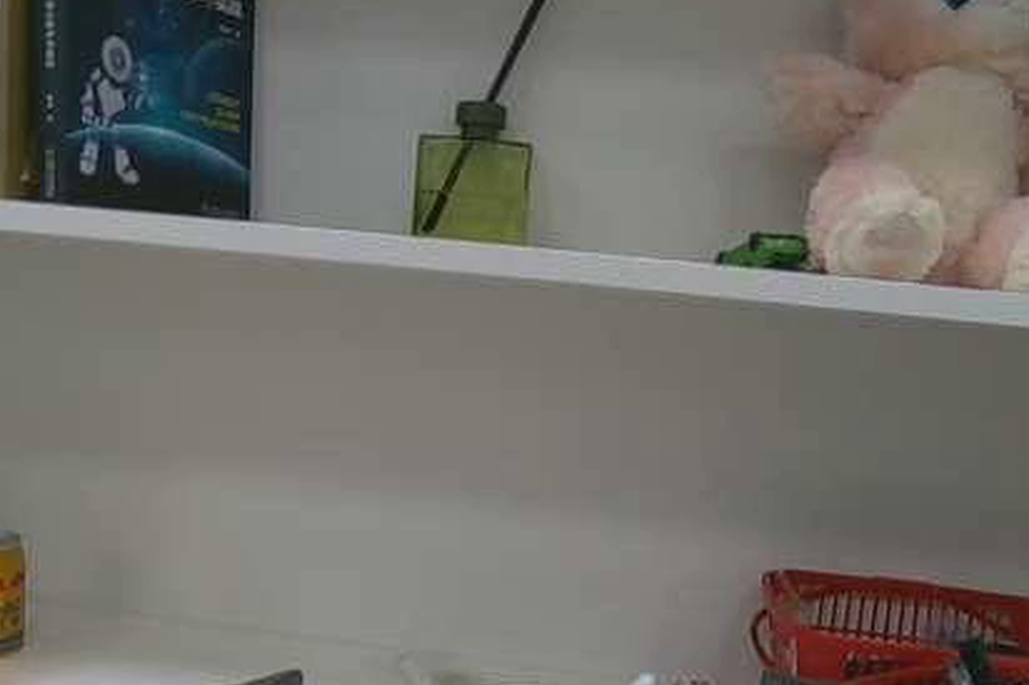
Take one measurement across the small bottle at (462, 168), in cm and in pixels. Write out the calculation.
Real span ≈ 8.3 cm
Opposite edges: (419, 165), (528, 175)
Span in pixels = sqrt((528 - 419)^2 + (175 - 165)^2) = 109 px
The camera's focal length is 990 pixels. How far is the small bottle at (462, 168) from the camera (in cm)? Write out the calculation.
Distance from the camera = focal length * real span / span in pixels = 990 * 8.3 / 109 = 75.4 cm
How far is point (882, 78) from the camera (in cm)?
67.0
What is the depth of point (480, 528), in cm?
81.9
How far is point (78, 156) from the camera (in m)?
0.629
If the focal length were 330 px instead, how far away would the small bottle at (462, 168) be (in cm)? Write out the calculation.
Distance from the camera = focal length * real span / span in pixels = 330 * 8.3 / 109 = 25.1 cm
